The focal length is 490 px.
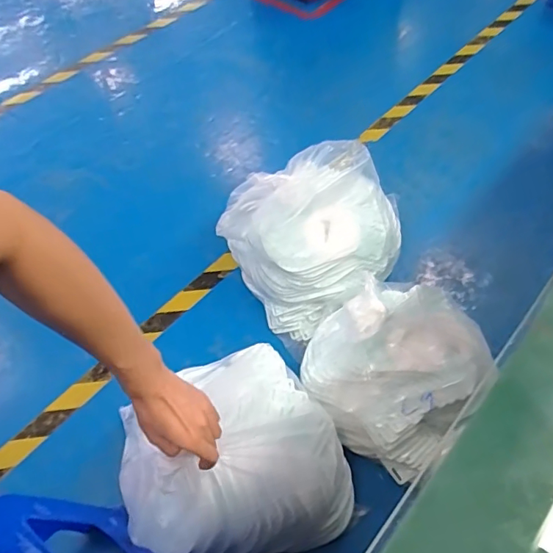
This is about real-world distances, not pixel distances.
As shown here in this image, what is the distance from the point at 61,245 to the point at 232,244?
2.262ft

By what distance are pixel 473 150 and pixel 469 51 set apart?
488 millimetres

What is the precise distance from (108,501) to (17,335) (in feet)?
1.501

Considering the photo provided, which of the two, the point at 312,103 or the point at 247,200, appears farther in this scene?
the point at 312,103

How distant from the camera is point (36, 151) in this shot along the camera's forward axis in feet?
5.026

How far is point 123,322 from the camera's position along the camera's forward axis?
1.494ft

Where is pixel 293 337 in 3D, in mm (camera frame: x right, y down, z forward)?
(40, 137, 1088)

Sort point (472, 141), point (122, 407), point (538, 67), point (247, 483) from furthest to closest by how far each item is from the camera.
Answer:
1. point (538, 67)
2. point (472, 141)
3. point (122, 407)
4. point (247, 483)

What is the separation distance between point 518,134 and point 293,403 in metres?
1.183

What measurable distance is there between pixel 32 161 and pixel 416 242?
45.37 inches

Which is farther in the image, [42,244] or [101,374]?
[101,374]

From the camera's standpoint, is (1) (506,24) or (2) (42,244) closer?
(2) (42,244)

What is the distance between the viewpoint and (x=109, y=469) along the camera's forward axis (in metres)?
0.965

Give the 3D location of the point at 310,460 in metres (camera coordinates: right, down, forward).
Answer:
(0.056, 0.296, 0.779)

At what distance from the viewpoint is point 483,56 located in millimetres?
1676

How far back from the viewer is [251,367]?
34.38 inches

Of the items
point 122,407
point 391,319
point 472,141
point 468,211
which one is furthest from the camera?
point 472,141

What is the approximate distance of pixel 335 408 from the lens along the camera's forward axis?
34.69 inches

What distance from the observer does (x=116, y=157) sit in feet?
4.773

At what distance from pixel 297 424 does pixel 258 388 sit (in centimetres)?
11.1

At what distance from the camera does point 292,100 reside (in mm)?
1606

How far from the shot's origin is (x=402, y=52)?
1.703m

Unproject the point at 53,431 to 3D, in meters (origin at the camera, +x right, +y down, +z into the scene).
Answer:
(-0.450, 0.315, 1.019)
